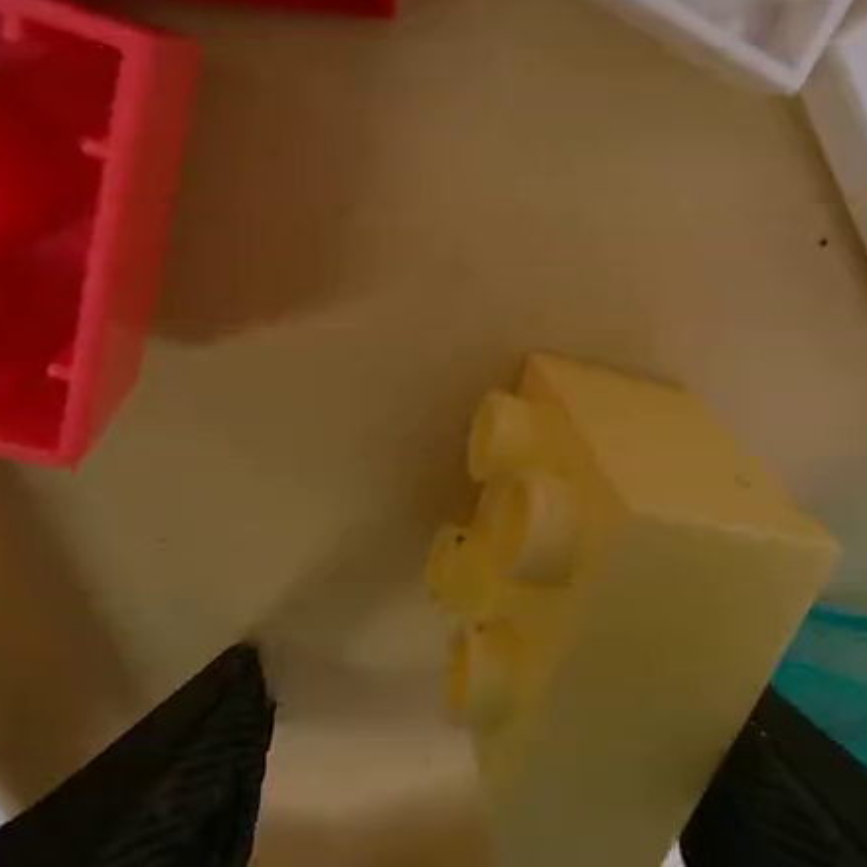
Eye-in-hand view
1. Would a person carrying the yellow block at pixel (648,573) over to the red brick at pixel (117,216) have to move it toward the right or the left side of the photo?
left
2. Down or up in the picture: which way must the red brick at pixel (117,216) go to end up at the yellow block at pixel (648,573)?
down
